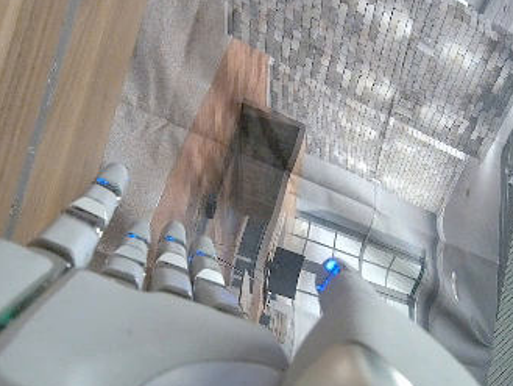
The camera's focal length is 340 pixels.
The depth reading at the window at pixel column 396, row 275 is 0.67 meters.
